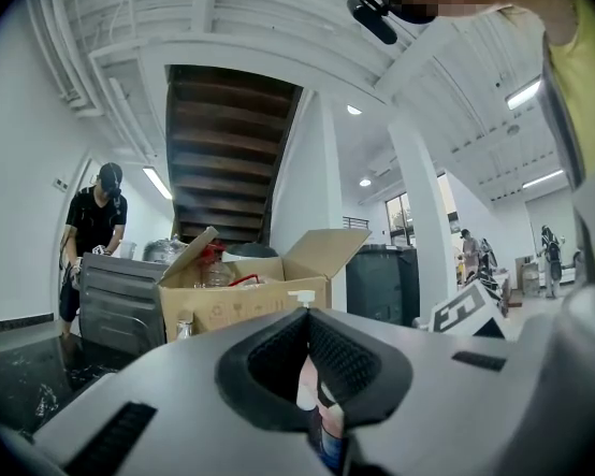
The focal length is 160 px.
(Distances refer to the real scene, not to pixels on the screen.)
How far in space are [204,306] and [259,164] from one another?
1719mm

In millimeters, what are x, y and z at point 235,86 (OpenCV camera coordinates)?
(-573, -1366, 1083)

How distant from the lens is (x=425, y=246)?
42.12 inches

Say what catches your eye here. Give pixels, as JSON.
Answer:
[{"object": "person", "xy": [90, 236]}]

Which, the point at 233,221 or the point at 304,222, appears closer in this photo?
the point at 304,222

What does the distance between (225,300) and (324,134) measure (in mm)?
1157

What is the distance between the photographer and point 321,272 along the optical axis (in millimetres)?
589

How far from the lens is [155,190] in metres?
2.75

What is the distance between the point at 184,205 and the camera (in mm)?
1822

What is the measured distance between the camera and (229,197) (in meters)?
2.00

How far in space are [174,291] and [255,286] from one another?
238 millimetres

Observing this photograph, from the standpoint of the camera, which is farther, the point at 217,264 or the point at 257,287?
the point at 217,264

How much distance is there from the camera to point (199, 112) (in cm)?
116.2

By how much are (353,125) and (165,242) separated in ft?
15.16

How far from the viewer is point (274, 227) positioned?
2282 millimetres

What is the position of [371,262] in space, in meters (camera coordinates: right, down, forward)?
(0.495, 0.170, 1.033)

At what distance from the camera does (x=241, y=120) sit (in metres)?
1.32

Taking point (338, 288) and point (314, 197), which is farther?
point (314, 197)
